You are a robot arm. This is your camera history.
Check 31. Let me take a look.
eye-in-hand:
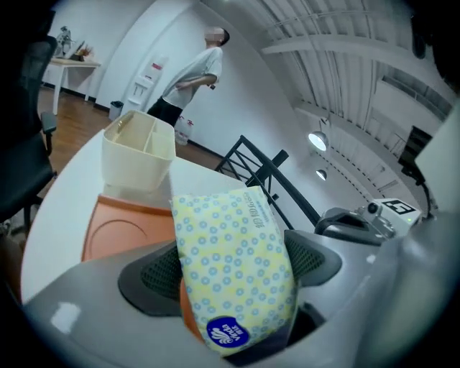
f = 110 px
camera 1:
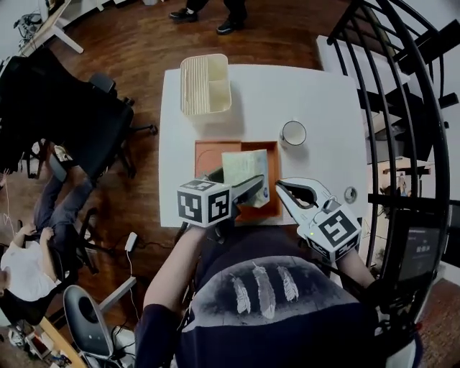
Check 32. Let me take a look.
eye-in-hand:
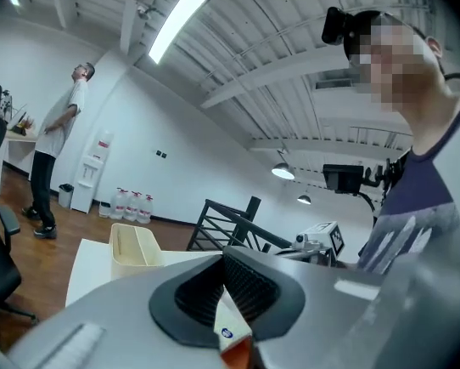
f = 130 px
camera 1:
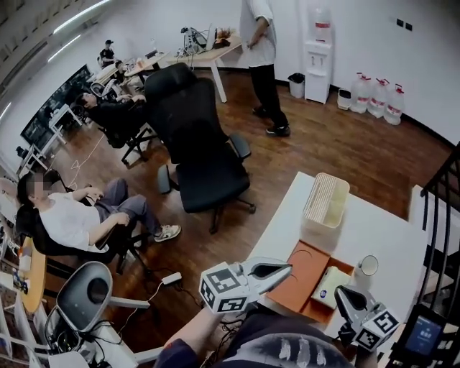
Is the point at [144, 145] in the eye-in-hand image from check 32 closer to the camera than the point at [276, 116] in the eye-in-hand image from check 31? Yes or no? Yes.
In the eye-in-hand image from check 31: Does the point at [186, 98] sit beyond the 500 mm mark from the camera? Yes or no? Yes.
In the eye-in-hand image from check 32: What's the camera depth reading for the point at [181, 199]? ~2461 mm.
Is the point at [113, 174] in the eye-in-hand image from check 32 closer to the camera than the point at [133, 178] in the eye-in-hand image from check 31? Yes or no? No.
